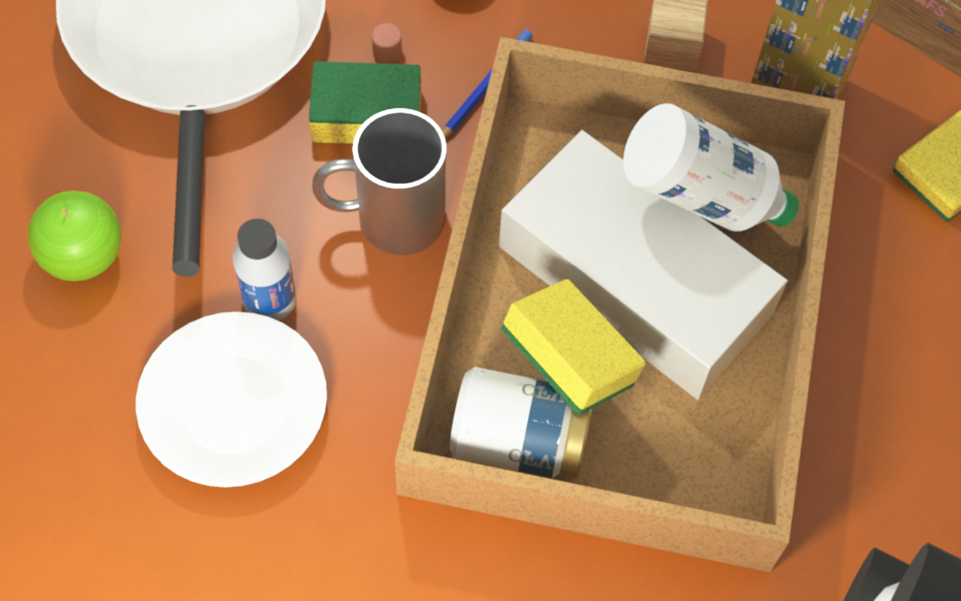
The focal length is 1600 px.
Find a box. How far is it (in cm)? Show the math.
Location: (641, 264)
Edge pixels: (533, 178), (747, 343)
Apparent size = √((747 - 533)² + (343 - 178)²) = 270 px
True size ≈ 22.2 cm
Depth = focal length · true size / apparent size = 1600 · 22.2 / 270 = 131.6 cm
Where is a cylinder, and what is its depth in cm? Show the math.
Location: (387, 43)
Edge pixels: (386, 23), (387, 63)
Apparent size = √((387 - 386)² + (63 - 23)²) = 40 px
True size ≈ 3.6 cm
Depth = focal length · true size / apparent size = 1600 · 3.6 / 40 = 144.0 cm
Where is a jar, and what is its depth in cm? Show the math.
Location: (517, 425)
Edge pixels: (456, 410), (585, 437)
Apparent size = √((585 - 456)² + (437 - 410)²) = 132 px
True size ≈ 10.1 cm
Depth = focal length · true size / apparent size = 1600 · 10.1 / 132 = 122.4 cm
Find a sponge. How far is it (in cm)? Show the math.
Location: (573, 345)
Edge pixels: (528, 296), (617, 394)
Apparent size = √((617 - 528)² + (394 - 296)²) = 132 px
True size ≈ 10.3 cm
Depth = focal length · true size / apparent size = 1600 · 10.3 / 132 = 124.8 cm
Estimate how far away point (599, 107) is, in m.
1.43
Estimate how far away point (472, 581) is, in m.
1.24
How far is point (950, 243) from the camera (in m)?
1.39
